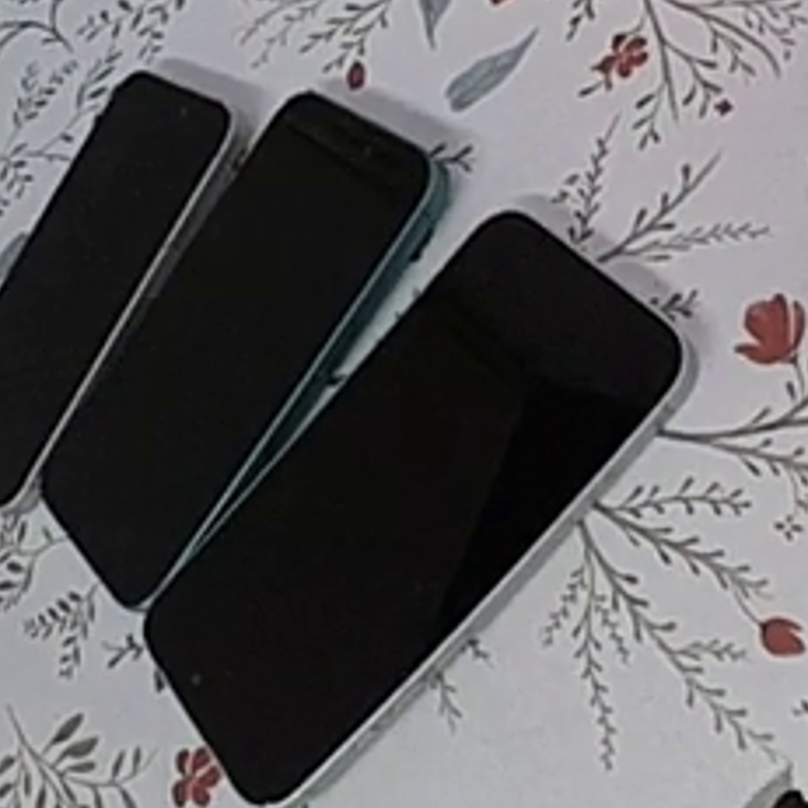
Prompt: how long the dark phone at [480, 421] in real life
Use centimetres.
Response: 14.4 cm end to end.

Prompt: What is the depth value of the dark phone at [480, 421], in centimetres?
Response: Depth: 26.5 cm.

